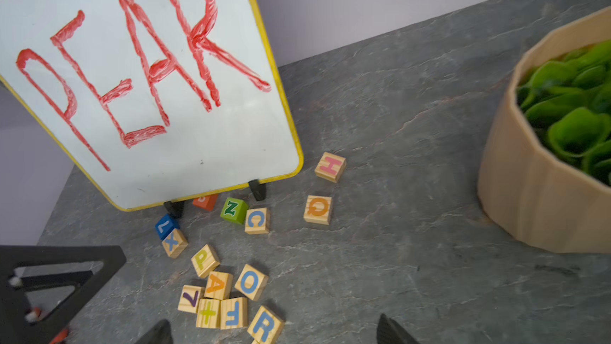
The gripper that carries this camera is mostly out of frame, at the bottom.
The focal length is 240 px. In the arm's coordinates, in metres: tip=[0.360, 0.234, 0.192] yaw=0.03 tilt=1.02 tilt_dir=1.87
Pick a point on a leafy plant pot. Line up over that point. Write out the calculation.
Leafy plant pot: at (548, 203)
Spot straight below the gripper: (343, 337)
Offset right in the image: about 0.153 m
Offset up in the image: about 0.072 m
Image right, in the arm's axes = (cos(yaw), sin(yaw)) = (cos(0.03), sin(0.03)) = (1.000, 0.030)
Image up, in the arm's axes = (-sin(yaw), cos(yaw)) = (-0.030, 1.000)
Move = offset right * image right + offset up * image up = 0.153 * (1.000, 0.030) + 0.072 * (-0.030, 1.000) = (0.151, 0.077) m
New position = tip + move = (0.360, 0.234) + (0.151, 0.077) = (0.511, 0.311) m
Length of the move = sqrt(0.151^2 + 0.077^2) = 0.169 m
Already lined up (within 0.02 m)? 0.169 >= 0.02, so no
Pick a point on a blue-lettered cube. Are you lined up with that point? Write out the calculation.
Blue-lettered cube: at (167, 224)
Spot straight below the gripper: (343, 337)
Offset right in the image: about -0.251 m
Offset up in the image: about 0.146 m
Image right, in the arm's axes = (cos(yaw), sin(yaw)) = (cos(0.03), sin(0.03)) = (1.000, 0.030)
Image up, in the arm's axes = (-sin(yaw), cos(yaw)) = (-0.030, 1.000)
Move = offset right * image right + offset up * image up = -0.251 * (1.000, 0.030) + 0.146 * (-0.030, 1.000) = (-0.255, 0.138) m
New position = tip + move = (0.360, 0.234) + (-0.255, 0.138) = (0.105, 0.372) m
Length of the move = sqrt((-0.255)^2 + 0.138^2) = 0.290 m
Lined up (within 0.02 m)? 0.290 >= 0.02, so no
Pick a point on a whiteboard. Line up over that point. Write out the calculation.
Whiteboard: at (143, 75)
Spot straight below the gripper: (343, 337)
Offset right in the image: about -0.163 m
Offset up in the image: about 0.240 m
Image right, in the arm's axes = (cos(yaw), sin(yaw)) = (cos(0.03), sin(0.03)) = (1.000, 0.030)
Image up, in the arm's axes = (-sin(yaw), cos(yaw)) = (-0.030, 1.000)
Move = offset right * image right + offset up * image up = -0.163 * (1.000, 0.030) + 0.240 * (-0.030, 1.000) = (-0.170, 0.235) m
New position = tip + move = (0.360, 0.234) + (-0.170, 0.235) = (0.190, 0.469) m
Length of the move = sqrt((-0.170)^2 + 0.235^2) = 0.290 m
Already lined up (within 0.02 m)? 0.290 >= 0.02, so no
